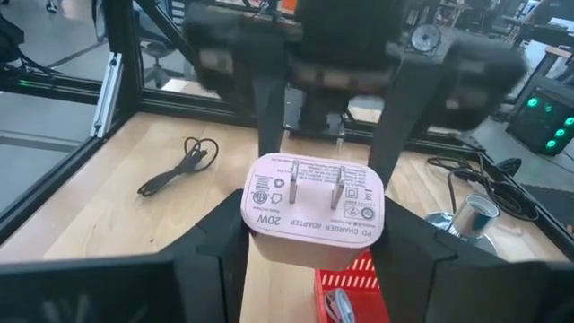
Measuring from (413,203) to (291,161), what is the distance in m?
0.436

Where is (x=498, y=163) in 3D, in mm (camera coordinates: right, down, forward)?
(418, 5, 568)

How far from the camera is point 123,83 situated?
1.731ft

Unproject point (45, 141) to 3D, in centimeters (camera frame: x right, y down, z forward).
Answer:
(-137.3, -11.3, 164.1)

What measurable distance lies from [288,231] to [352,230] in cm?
1.9

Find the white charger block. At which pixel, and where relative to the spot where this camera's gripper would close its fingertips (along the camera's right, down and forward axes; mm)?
[314,211], offset (-2, -4, -25)

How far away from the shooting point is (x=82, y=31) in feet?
11.108

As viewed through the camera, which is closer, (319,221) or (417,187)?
(319,221)

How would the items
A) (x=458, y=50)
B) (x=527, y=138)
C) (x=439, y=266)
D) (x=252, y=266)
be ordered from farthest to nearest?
1. (x=527, y=138)
2. (x=252, y=266)
3. (x=458, y=50)
4. (x=439, y=266)

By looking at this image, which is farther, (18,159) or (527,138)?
(527,138)

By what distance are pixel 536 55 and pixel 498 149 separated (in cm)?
157.7

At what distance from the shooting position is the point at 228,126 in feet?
1.886

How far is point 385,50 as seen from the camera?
163 mm

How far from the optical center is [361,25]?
0.158 m

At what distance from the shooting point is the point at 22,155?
1.541 meters

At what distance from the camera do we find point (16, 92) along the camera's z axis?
21.49 inches

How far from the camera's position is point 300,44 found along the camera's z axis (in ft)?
0.543

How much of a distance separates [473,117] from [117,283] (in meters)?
0.183
